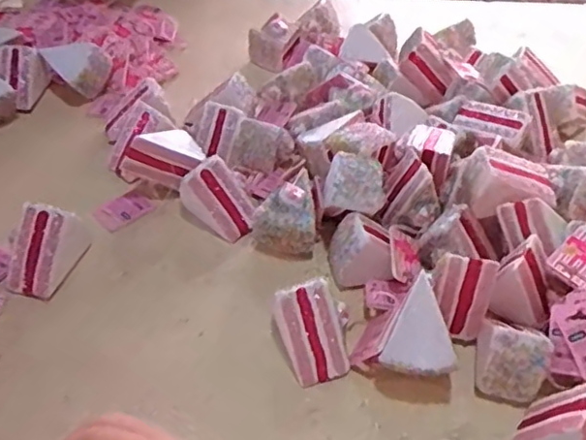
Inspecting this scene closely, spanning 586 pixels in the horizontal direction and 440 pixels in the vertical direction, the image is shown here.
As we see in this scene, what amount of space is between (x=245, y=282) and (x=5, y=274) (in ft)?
0.79

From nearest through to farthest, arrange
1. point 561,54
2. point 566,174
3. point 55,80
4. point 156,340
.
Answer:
1. point 156,340
2. point 566,174
3. point 55,80
4. point 561,54

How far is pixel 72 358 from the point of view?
1.778ft

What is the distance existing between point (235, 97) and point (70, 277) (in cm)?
30.9

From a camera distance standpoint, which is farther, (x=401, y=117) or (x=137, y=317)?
(x=401, y=117)

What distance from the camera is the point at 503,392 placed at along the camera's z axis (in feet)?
1.73

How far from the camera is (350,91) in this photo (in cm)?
79.1

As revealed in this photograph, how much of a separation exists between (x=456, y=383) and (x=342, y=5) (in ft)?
2.53

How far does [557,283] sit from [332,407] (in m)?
0.26

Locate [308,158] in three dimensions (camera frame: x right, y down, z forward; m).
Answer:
(0.018, -0.073, 0.705)

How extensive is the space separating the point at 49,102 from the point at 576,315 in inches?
28.57

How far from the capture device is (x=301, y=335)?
1.768 ft

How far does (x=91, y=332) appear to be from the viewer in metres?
0.56

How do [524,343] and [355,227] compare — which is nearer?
[524,343]

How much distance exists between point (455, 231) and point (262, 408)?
0.26 m

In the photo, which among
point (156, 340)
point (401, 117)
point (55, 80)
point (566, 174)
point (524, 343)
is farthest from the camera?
point (55, 80)

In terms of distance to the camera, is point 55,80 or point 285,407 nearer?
point 285,407

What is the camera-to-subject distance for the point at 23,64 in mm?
806

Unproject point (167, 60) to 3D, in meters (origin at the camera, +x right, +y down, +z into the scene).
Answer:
(-0.193, -0.245, 0.928)

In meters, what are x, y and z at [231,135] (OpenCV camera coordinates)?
(-0.074, -0.104, 0.734)

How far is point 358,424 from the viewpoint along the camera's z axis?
516mm

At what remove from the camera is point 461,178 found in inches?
26.11

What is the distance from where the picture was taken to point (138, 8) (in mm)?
1050
